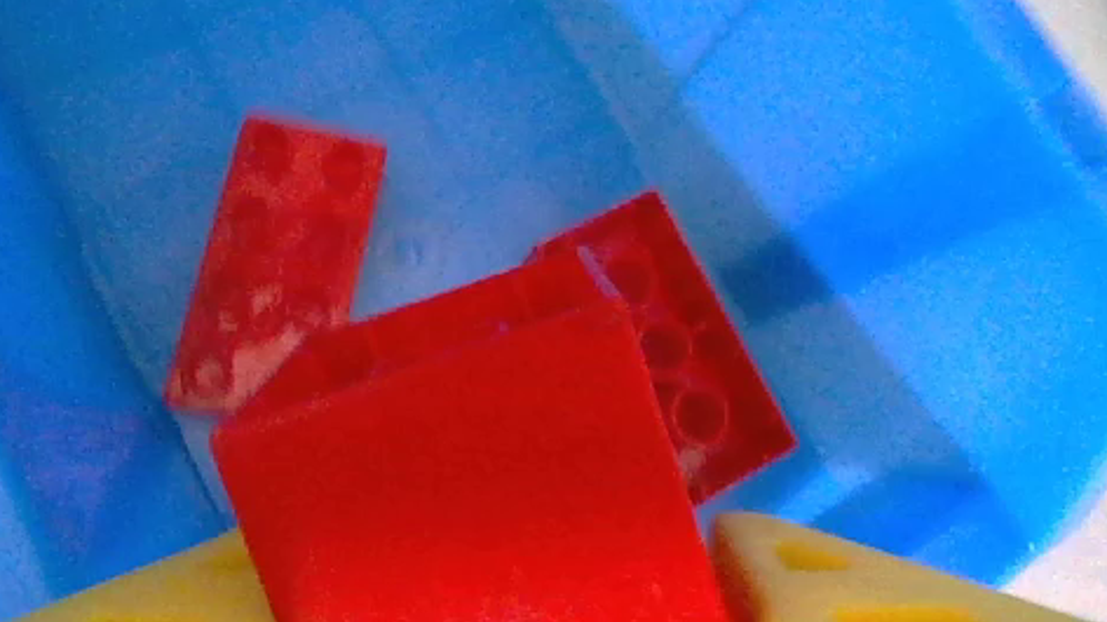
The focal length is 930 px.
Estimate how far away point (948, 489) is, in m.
0.18
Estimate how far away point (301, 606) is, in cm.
6.6
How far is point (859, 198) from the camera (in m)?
0.17
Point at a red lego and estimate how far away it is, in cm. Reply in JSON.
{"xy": [291, 228], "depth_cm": 18.8}
